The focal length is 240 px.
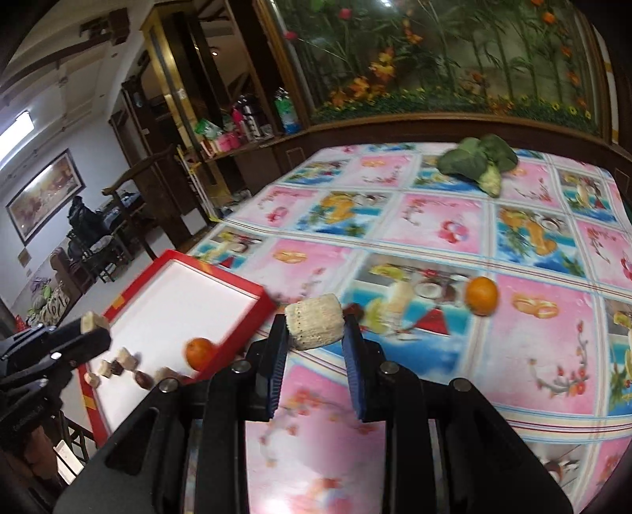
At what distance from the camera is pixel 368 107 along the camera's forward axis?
3.589 feet

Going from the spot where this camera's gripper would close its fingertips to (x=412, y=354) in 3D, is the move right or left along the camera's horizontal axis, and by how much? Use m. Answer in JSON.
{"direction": "right", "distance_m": 0.075}

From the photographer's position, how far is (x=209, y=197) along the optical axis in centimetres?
207.5

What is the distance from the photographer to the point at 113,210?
8.646 ft

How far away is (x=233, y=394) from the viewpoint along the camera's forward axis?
0.063 meters

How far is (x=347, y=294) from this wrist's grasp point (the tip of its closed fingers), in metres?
0.112

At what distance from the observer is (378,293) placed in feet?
0.739

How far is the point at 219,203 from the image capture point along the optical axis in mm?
2004

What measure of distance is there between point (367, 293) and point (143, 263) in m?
3.186

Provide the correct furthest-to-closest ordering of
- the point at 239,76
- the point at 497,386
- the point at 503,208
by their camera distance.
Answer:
the point at 239,76 > the point at 503,208 > the point at 497,386

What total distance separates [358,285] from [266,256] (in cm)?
14.7

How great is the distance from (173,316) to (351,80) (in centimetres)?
135.4

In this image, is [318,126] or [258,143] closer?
[318,126]

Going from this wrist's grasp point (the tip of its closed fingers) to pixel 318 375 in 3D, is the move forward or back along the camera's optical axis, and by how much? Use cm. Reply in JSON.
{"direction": "forward", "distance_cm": 4.9}

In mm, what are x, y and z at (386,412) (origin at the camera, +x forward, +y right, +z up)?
(64, 23, -48)

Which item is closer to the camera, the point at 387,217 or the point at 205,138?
the point at 387,217

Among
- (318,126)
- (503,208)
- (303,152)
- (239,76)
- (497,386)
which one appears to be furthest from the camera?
(239,76)

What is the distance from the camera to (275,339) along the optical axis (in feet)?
0.315

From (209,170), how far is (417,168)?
2006 mm

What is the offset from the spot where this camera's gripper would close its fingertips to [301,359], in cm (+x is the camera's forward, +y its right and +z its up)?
(6.6, -1.1, -4.7)

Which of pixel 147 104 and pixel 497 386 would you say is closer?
pixel 497 386

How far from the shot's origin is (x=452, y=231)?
0.256m

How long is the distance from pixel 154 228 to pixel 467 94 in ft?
14.101

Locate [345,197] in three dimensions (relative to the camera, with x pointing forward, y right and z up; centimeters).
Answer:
(39.9, 5.3, 10.6)

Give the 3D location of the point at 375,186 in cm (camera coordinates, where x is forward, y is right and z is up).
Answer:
(40.1, 10.8, 13.0)

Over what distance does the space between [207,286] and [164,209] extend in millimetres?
1009

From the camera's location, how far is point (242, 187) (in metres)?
2.129
